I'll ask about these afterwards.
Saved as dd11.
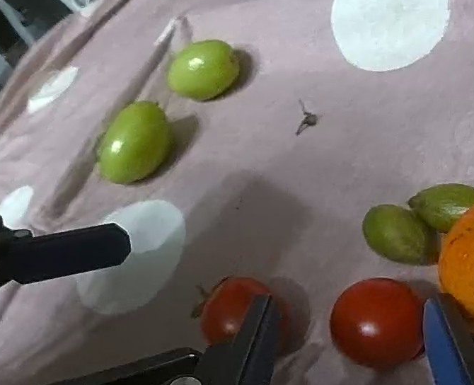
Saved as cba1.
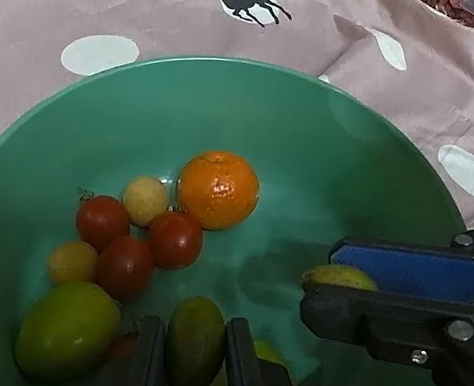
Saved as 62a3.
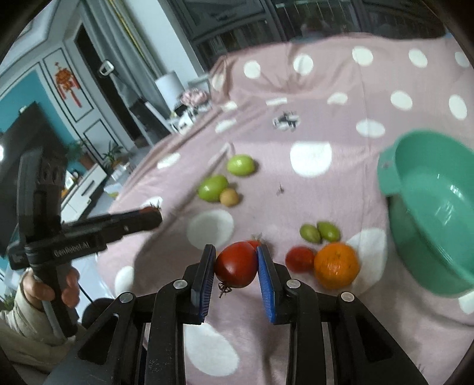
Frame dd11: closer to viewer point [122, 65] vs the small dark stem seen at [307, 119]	small dark stem seen at [307, 119]
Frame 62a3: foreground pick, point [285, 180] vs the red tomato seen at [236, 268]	red tomato seen at [236, 268]
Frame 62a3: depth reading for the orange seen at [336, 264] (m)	0.129
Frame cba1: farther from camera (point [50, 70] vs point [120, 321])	point [50, 70]
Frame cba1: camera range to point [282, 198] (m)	0.229
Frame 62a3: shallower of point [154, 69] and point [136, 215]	point [136, 215]
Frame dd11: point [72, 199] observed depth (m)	0.255
